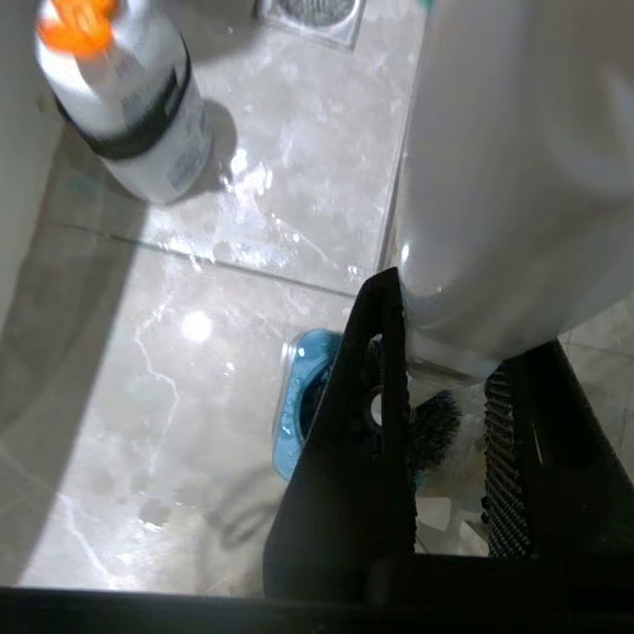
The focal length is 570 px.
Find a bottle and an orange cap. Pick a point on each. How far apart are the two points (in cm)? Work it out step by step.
Bottle: pixel (113, 54), depth: about 27.9 cm
Orange cap: pixel (77, 33), depth: about 26.5 cm
Gap in the image plane: about 1.1 cm
Depth gap = 27.9 - 26.5 = 1.4 cm
Distance = sqrt(gap in the image plane^2 + depth gap^2) = sqrt(1.1^2 + 1.4^2) = 1.8 cm
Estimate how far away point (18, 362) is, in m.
0.498
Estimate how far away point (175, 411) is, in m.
0.522
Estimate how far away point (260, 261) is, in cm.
54.3
